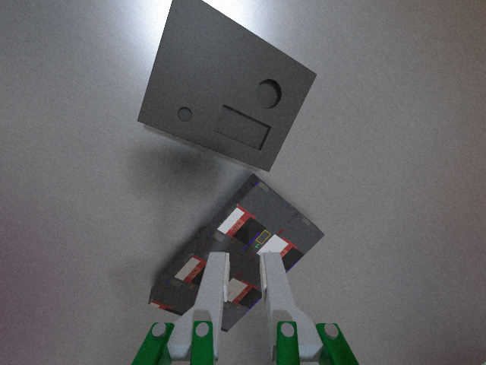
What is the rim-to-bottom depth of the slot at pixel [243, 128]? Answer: 0.5 cm.
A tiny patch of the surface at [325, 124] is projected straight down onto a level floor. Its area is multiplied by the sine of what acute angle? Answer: 90°.
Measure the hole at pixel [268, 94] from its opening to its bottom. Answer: 0.7 cm.
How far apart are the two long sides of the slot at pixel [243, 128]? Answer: 1.7 cm.
